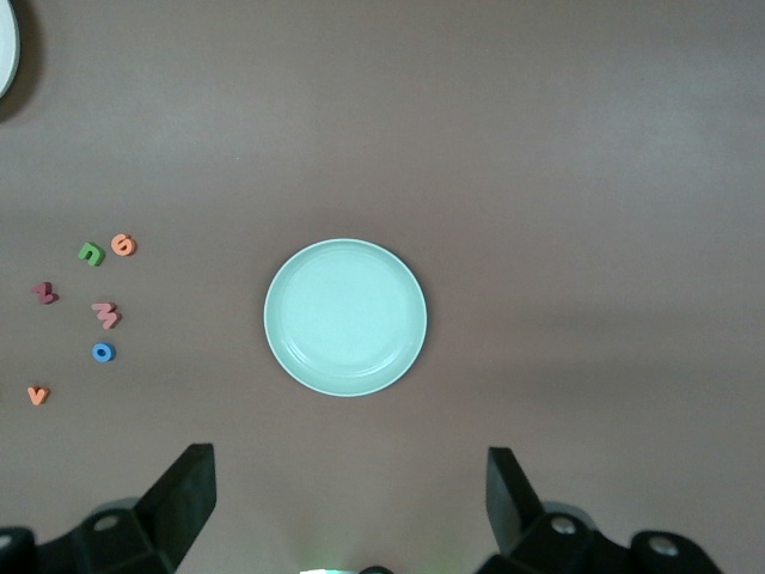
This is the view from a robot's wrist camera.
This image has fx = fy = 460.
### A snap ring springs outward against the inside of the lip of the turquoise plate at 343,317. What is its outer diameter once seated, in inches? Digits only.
7

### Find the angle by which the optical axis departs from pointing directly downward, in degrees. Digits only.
11

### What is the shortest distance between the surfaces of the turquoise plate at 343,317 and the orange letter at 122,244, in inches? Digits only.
7

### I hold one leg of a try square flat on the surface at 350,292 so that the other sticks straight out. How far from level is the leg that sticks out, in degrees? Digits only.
88

